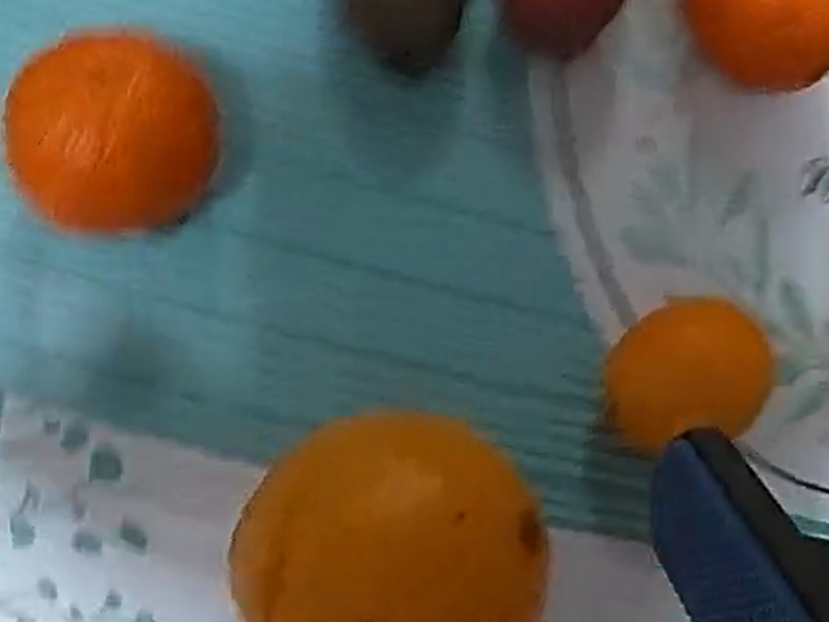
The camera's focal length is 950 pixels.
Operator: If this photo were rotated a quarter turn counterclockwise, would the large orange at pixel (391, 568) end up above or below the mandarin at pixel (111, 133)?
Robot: above
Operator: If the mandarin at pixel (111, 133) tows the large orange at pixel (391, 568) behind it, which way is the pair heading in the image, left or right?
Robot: left
